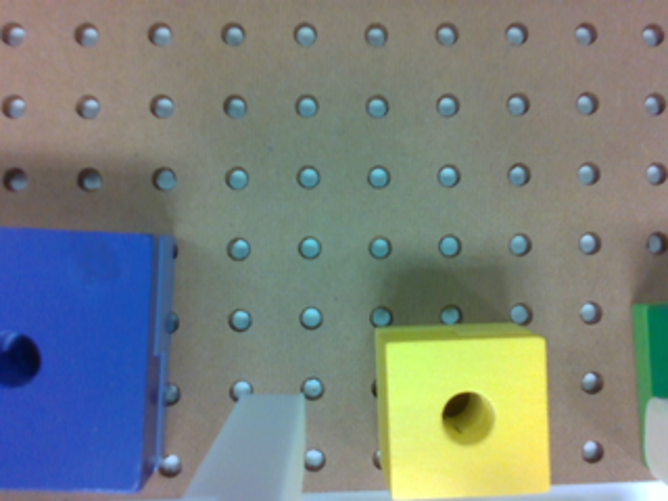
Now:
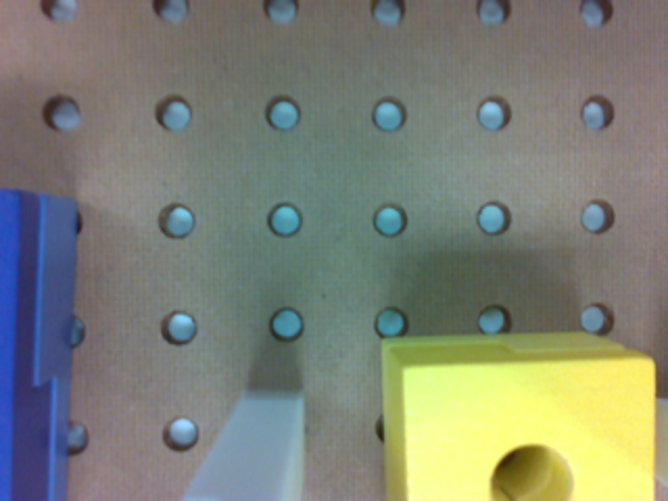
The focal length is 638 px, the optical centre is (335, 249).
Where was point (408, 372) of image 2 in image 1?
[388, 346]
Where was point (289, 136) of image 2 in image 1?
[312, 192]
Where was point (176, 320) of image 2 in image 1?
[237, 315]
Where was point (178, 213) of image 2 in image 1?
[239, 244]
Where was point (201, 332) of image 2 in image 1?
[254, 323]
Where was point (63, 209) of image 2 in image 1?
[168, 243]
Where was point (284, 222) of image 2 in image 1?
[309, 249]
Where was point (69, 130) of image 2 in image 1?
[169, 190]
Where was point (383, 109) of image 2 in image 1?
[375, 172]
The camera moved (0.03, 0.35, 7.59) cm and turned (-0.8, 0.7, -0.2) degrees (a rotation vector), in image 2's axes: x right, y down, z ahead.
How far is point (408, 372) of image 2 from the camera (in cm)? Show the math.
Same point in image 1: (388, 346)
Lens distortion: small
Without the rotation = (388, 346) rotated by (0.8, -0.7, 0.2) degrees = (380, 337)
Shift in y = 337 - 372 = -35 px
Pixels from centre = 337 - 249 = 88 px
Depth = (focal length × move down - pixels from centre × move ahead) / shift = (638 × 0.35 - 88 × 7.59) / (-35) = (223.3 - 667.92) / (-35) = -444.62 / (-35) = 12.7 cm
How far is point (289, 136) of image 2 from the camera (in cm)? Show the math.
Same point in image 1: (312, 192)
Lens distortion: small
Without the rotation = (312, 192) rotated by (0.8, -0.7, 0.2) degrees = (304, 183)
Shift in y = 183 - 136 = 47 px
Pixels from centre = 183 - 249 = -66 px
Depth = (focal length × move down - pixels from centre × move ahead) / shift = (638 × 0.35 - (-66) × 7.59) / 47 = (223.3 - (-500.94)) / 47 = 724.24 / 47 = 15.4 cm
